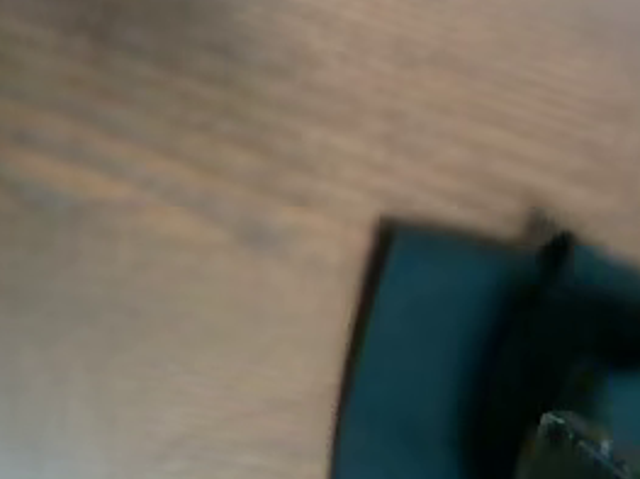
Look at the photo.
Prompt: closer one? point (402, 178) / point (122, 241)
Response: Point (122, 241).

Prompt: is the camera less than 700 mm away from point (597, 79)
Response: Yes.

Prompt: I'd like to know the distance between point (597, 79) and point (424, 434).
Response: About 189 mm.

